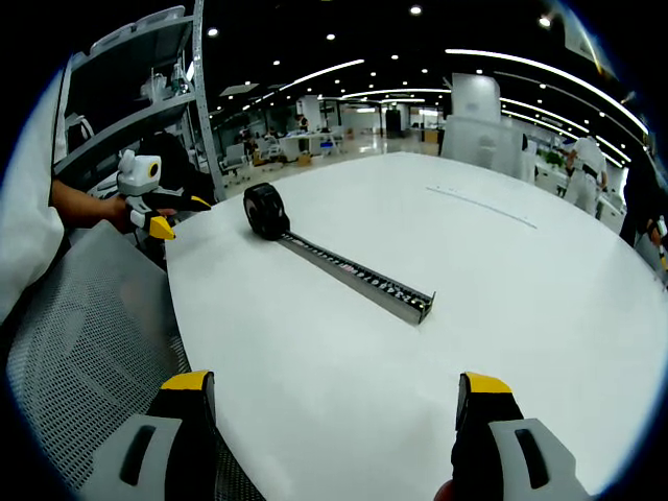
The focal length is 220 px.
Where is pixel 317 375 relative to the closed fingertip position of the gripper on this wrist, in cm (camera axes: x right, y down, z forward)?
(-1.8, 2.1, 2.6)

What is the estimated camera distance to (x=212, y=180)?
952 millimetres

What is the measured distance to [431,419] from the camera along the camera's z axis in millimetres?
113

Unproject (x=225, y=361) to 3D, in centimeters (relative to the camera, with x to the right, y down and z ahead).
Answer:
(-9.6, 8.4, 16.1)

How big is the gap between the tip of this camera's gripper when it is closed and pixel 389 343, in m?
0.058

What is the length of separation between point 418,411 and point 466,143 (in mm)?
1239

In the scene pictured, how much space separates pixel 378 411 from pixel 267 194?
31.7cm

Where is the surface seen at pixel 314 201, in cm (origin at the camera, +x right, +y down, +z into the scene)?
(-4.6, -13.1, 45.1)

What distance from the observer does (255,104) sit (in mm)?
4525

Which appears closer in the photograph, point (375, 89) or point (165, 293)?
point (165, 293)

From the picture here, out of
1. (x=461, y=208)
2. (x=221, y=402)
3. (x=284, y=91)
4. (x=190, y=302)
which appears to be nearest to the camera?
(x=221, y=402)

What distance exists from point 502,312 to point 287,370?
208 millimetres

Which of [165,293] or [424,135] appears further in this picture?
[424,135]

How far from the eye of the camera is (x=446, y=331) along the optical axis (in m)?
0.170

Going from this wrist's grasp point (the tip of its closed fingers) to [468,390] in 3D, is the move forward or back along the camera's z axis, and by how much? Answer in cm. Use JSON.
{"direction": "back", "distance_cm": 4.5}

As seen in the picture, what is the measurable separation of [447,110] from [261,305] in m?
6.190

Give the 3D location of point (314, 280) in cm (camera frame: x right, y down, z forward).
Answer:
(-2.5, 1.8, 24.5)

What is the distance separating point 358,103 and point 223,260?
21.256 feet

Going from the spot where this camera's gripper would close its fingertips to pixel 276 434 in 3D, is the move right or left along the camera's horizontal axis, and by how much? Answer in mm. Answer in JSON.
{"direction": "left", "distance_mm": 45}

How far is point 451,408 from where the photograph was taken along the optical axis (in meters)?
0.116

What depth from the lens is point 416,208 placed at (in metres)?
0.372

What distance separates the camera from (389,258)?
10.24 inches

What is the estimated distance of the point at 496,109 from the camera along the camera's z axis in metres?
2.515

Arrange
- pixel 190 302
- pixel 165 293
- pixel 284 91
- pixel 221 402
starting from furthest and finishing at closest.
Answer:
pixel 284 91 → pixel 165 293 → pixel 190 302 → pixel 221 402

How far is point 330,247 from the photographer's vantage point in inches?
11.76

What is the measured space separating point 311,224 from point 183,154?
99.2cm

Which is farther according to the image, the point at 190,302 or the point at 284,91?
the point at 284,91
